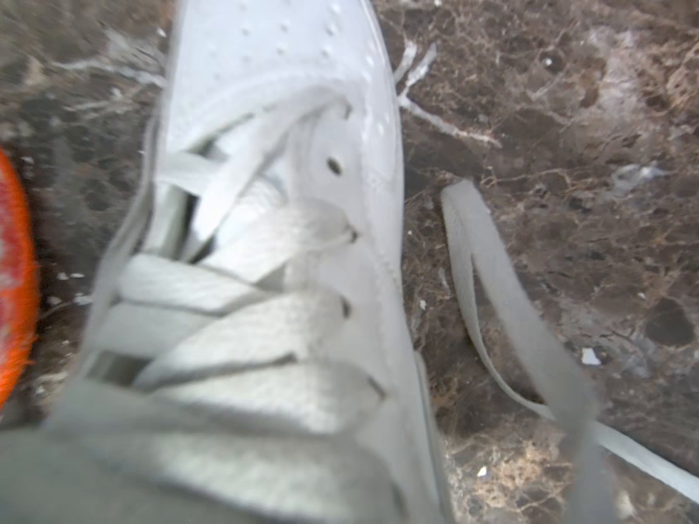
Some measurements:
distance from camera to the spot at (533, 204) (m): 0.129
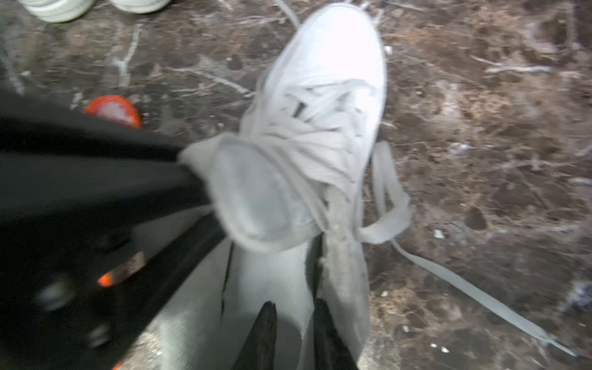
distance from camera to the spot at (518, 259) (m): 0.156
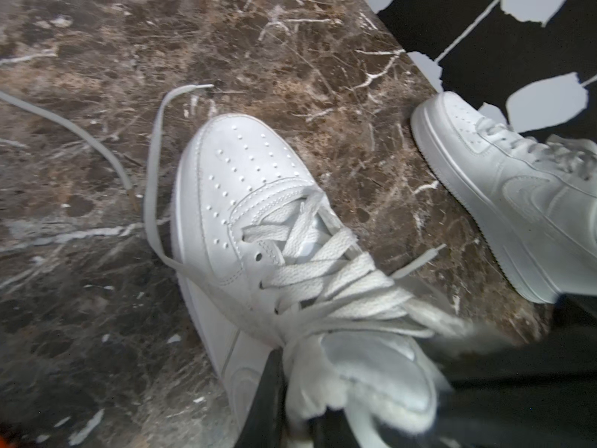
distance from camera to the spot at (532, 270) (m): 0.302
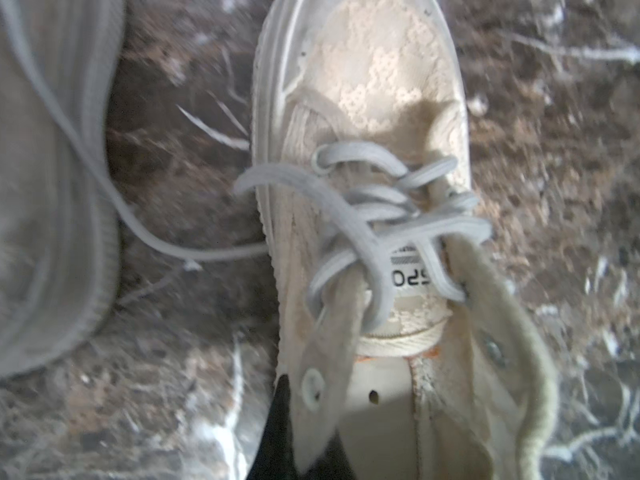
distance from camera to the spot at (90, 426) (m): 0.121
